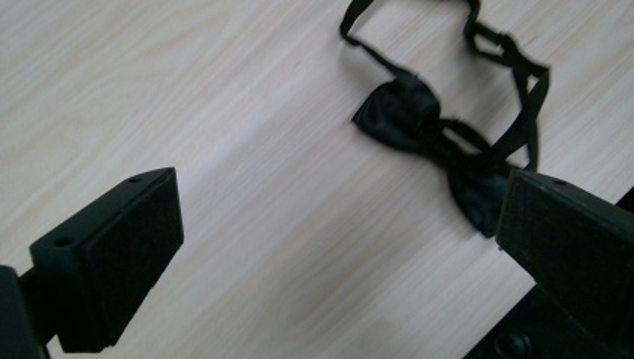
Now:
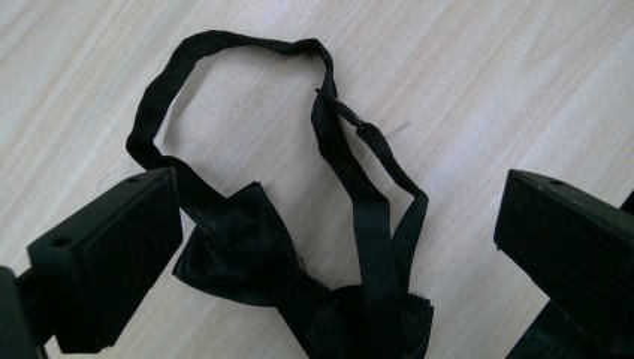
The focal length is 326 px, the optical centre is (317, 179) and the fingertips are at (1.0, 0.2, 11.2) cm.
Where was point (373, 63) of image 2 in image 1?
[513, 2]
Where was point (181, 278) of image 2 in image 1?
[359, 124]
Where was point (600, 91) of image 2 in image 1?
out of view
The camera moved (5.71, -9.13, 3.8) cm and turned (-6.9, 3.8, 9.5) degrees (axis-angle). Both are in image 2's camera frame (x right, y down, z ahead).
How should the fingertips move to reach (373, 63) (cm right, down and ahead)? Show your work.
Match in image 1: (513, 2)
Lens distortion: small
Corrected for the turn = (513, 2) rotated by (6.9, -3.8, -9.5) degrees = (463, -76)
Shift in y = -76 - 63 = -139 px
Pixels from centre = -76 - 179 = -255 px
Depth = (focal length × move down - pixels from centre × move ahead) / shift = (326 × (-9.13) - (-255) × 3.8) / (-139) = (-2976.38 - (-969)) / (-139) = -2007.38 / (-139) = 14.4 cm
Right of the camera = (x - centre x) × depth / focal length = (373 - 317) × 14.4 / 326 = 2.5 cm
Down from the camera = (y - centre y) × depth / focal length = (63 - 179) × 14.4 / 326 = -5.1 cm
Offset = (right, down, depth) - fingertips = (2.5, -5.1, 14.4) - (1.0, 0.2, 11.2) = (1.5, -5.3, 3.2) cm
If I closed now, would that point be between the fingertips? no
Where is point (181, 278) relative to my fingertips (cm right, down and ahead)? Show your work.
Match in image 1: (359, 124)
Lens distortion: small
Corrected for the turn = (359, 124) rotated by (6.9, -3.8, -9.5) degrees = (325, 79)
Shift in y = 79 - 278 = -199 px
Pixels from centre = 79 - 179 = -100 px
Depth = (focal length × move down - pixels from centre × move ahead) / shift = (326 × (-9.13) - (-100) × 3.8) / (-199) = (-2976.38 - (-380)) / (-199) = -2596.38 / (-199) = 13.0 cm
Right of the camera = (x - centre x) × depth / focal length = (181 - 317) × 13.0 / 326 = -5.4 cm
Down from the camera = (y - centre y) × depth / focal length = (278 - 179) × 13.0 / 326 = 3.9 cm
Offset = (right, down, depth) - fingertips = (-5.4, 3.9, 13.0) - (1.0, 0.2, 11.2) = (-6.4, 3.7, 1.8) cm
If I closed now, would that point be between the fingertips? no
